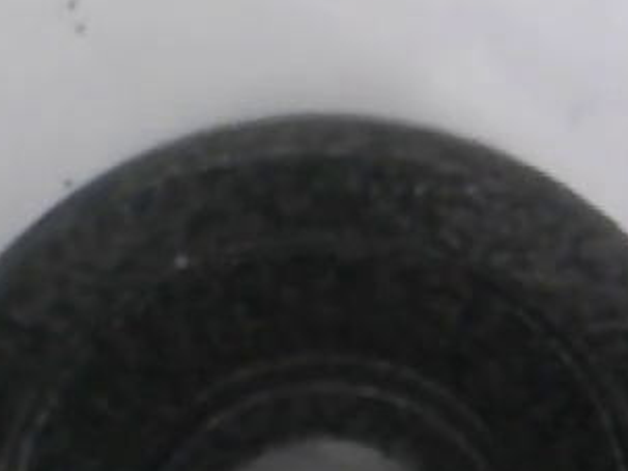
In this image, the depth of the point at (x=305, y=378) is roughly 104 millimeters.
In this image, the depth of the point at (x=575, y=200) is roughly 102 millimeters.
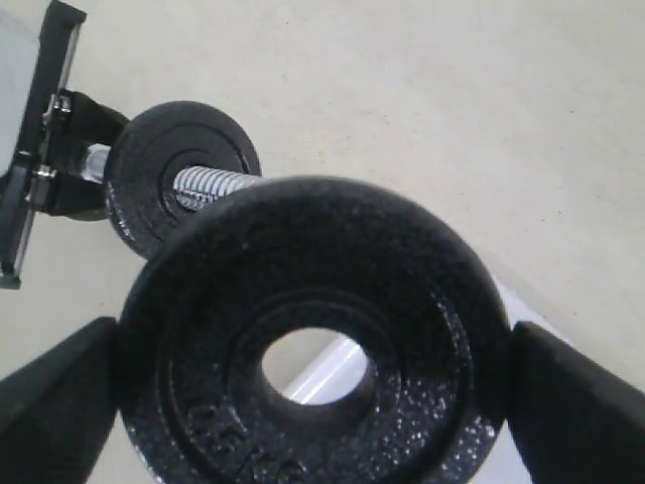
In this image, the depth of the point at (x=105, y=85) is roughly 507 millimeters.
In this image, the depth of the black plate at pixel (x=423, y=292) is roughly 95 millimeters.
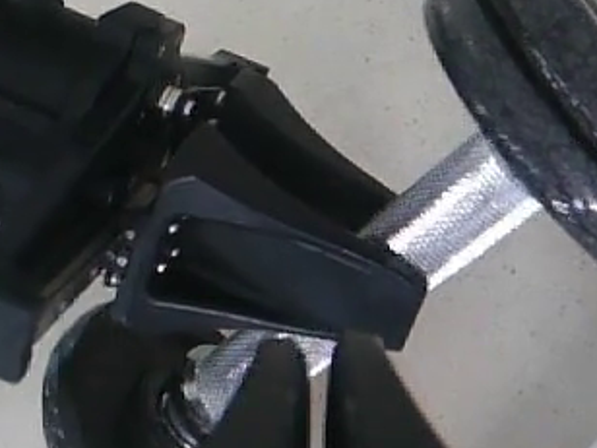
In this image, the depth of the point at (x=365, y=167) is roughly 338 millimeters.
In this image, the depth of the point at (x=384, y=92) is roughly 339 millimeters.
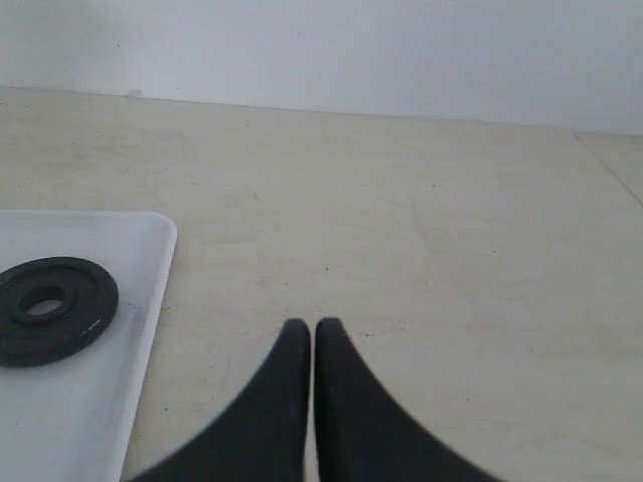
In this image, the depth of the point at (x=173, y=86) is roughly 650 millimeters.
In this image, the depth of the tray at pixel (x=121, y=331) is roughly 334 millimeters.
